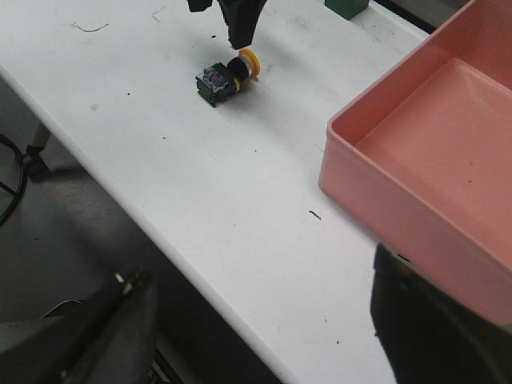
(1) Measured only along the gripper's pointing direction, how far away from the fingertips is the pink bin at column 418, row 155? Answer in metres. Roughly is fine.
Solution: around 0.34 metres
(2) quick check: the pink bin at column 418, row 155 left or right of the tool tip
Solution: right
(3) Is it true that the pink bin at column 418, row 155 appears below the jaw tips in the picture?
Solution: no
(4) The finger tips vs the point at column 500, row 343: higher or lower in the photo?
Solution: higher
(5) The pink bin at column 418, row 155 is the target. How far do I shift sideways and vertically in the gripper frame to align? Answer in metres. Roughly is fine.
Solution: right 0.19 metres, down 0.06 metres
